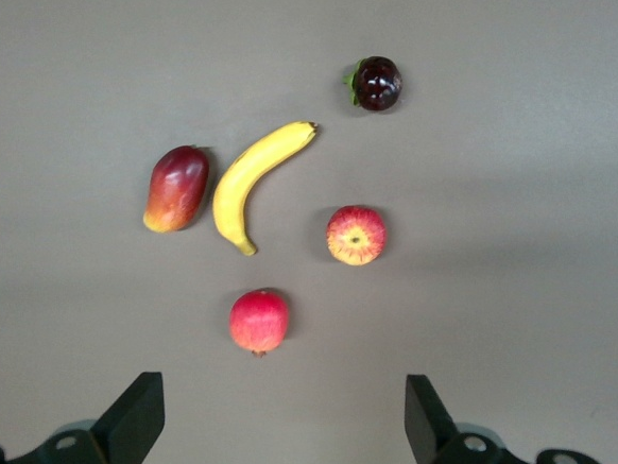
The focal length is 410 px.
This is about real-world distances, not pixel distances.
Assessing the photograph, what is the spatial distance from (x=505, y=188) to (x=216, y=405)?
510 millimetres

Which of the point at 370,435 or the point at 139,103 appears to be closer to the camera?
the point at 139,103

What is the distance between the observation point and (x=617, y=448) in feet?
1.87

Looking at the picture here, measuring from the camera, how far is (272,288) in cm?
57.4

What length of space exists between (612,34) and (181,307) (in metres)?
0.65

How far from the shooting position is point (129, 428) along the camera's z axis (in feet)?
0.40

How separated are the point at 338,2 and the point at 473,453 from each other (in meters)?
0.53

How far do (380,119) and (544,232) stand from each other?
0.847 ft

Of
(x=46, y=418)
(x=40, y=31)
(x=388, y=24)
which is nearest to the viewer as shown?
(x=388, y=24)

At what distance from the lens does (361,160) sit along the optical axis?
53.7 centimetres

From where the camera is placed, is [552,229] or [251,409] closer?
[552,229]

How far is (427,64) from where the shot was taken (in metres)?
0.51

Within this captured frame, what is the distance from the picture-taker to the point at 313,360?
0.59 metres

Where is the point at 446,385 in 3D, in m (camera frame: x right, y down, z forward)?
(0.195, 0.218, 0.576)

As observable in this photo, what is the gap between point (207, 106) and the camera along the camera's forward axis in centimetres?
54.1

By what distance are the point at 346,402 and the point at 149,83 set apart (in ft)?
1.70

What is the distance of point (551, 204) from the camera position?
20.67 inches

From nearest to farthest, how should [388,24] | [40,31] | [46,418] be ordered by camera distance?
[388,24], [40,31], [46,418]

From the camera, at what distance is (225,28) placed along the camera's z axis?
0.52 meters

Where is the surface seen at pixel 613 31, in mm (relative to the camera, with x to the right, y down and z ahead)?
(361, -238, 489)

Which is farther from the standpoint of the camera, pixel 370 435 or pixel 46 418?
pixel 46 418

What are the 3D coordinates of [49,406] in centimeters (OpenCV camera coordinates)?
(-40.5, 27.1, 63.2)

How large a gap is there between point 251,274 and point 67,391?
1.149ft
